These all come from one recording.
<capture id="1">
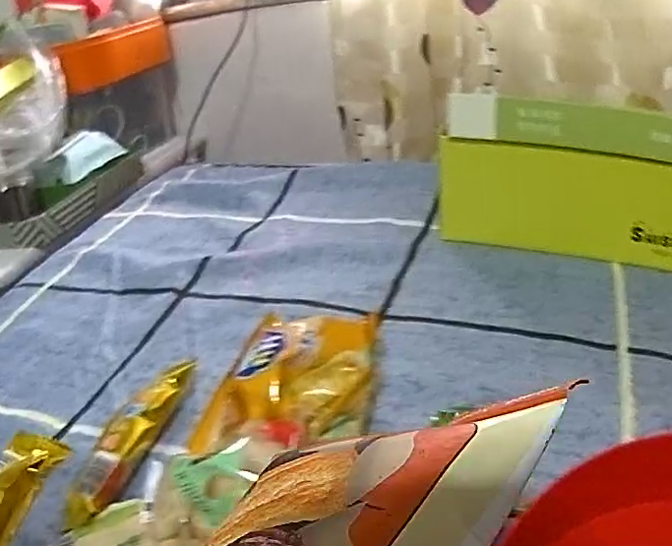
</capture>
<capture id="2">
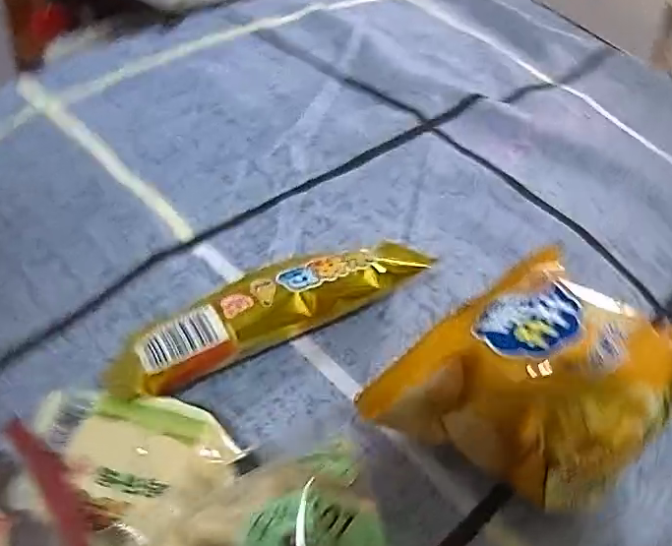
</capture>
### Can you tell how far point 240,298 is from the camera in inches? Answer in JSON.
{"value_in": 8.6}

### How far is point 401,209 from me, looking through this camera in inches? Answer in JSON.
{"value_in": 11.5}

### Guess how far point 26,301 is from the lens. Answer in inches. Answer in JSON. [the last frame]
{"value_in": 9.1}

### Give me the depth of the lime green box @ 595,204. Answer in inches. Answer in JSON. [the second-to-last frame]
{"value_in": 18.0}

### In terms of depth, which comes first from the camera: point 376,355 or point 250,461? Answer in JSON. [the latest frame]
{"value": "point 250,461"}

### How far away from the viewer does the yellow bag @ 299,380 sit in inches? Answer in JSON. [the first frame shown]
{"value_in": 12.2}

